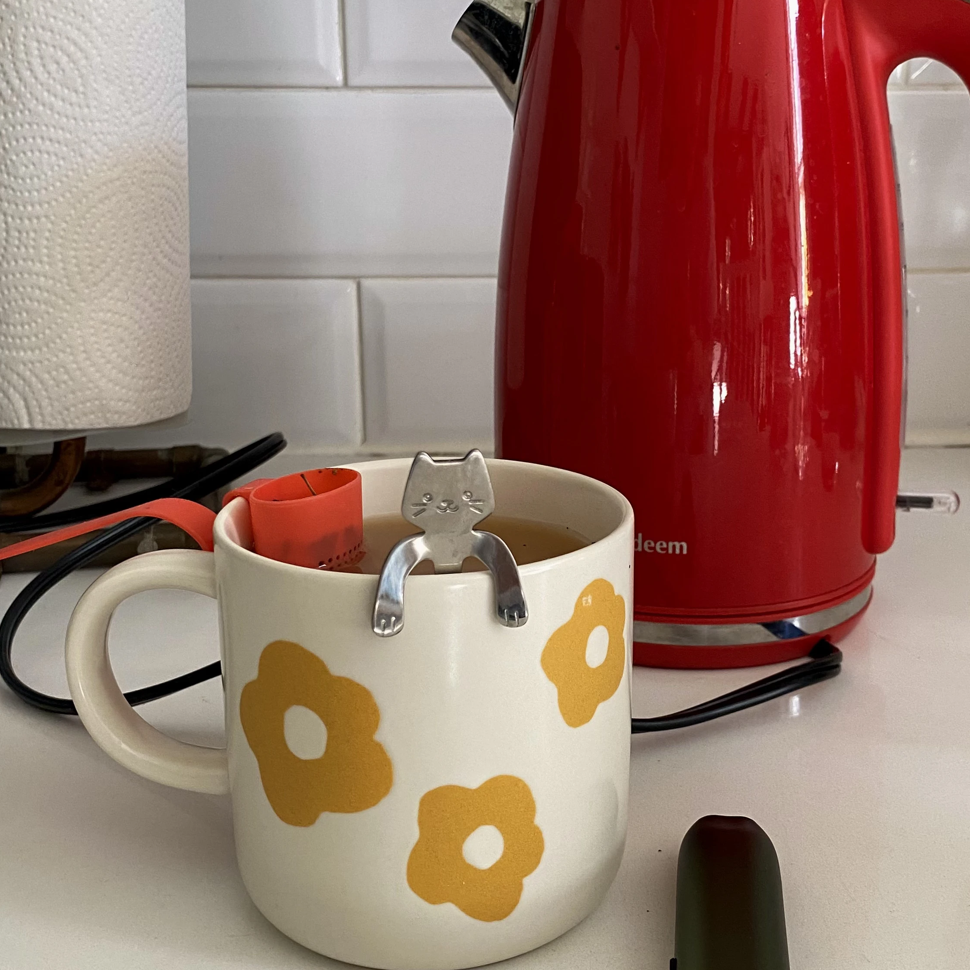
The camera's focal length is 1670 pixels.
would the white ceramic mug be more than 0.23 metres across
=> Nope
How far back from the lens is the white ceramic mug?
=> 0.357 metres
